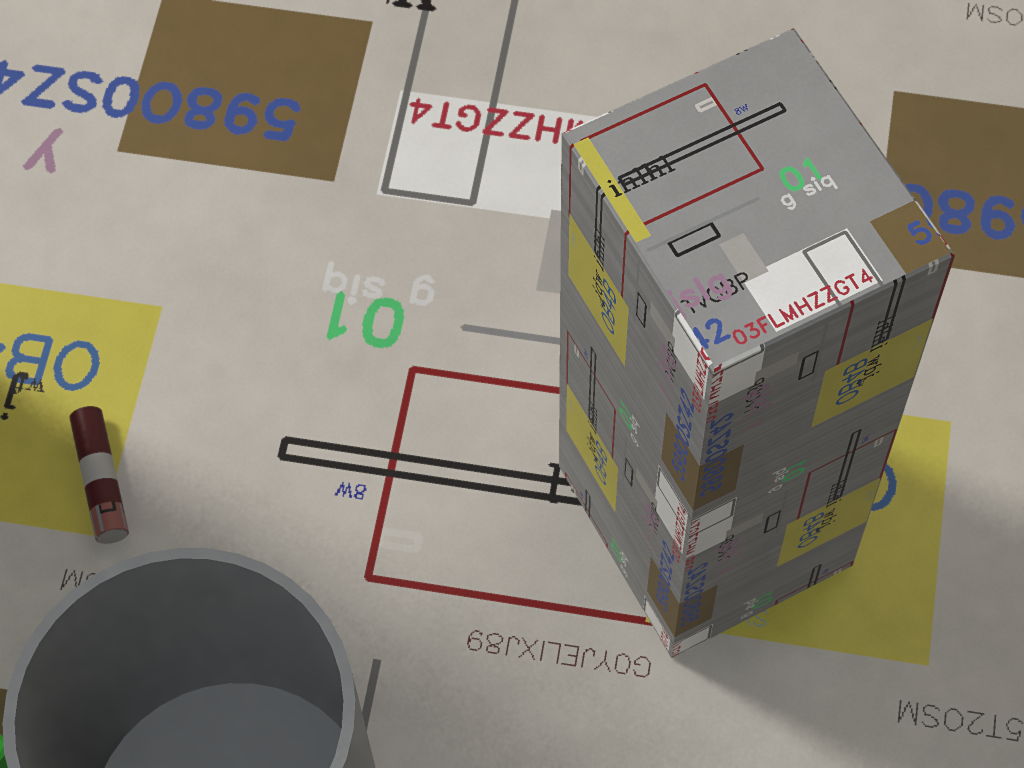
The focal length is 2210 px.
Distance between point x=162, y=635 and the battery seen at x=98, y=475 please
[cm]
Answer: 8.7
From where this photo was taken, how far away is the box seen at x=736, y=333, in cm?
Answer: 49.8
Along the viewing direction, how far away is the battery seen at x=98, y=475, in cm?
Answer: 68.6
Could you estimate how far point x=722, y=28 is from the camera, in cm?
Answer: 77.0
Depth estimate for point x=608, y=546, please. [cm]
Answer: 67.9
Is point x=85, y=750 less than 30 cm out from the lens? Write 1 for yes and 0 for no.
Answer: 0
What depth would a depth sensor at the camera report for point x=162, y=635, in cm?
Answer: 61.6
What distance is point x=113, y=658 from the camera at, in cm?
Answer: 61.0
